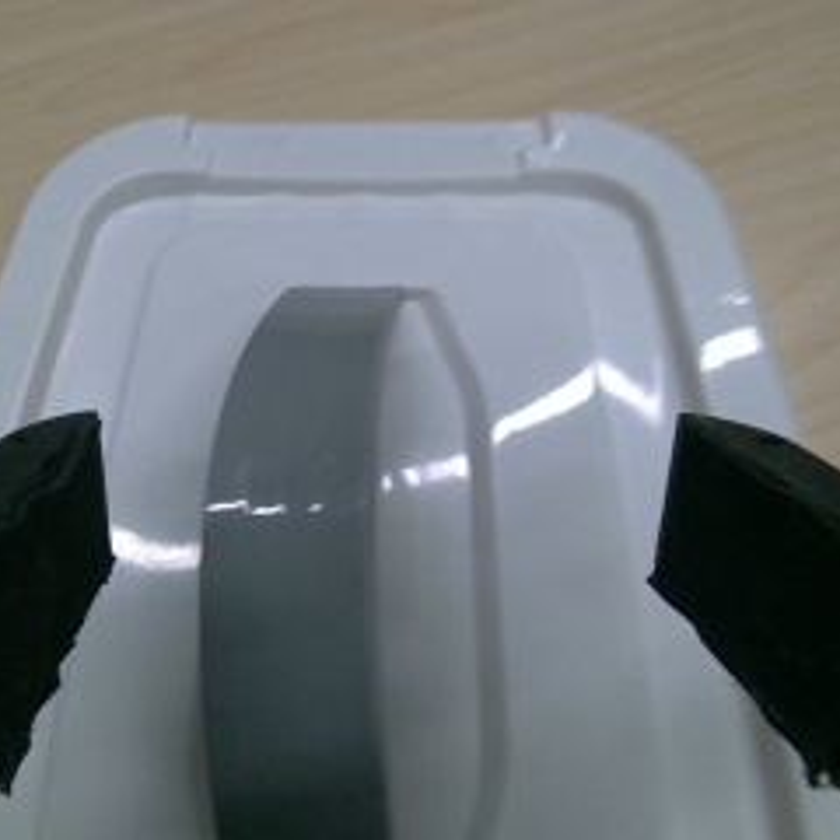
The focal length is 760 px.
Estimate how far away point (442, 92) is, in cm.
21.8
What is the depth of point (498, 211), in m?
0.187
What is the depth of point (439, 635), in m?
0.144
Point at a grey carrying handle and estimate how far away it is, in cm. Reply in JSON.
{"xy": [292, 740], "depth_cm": 10.0}
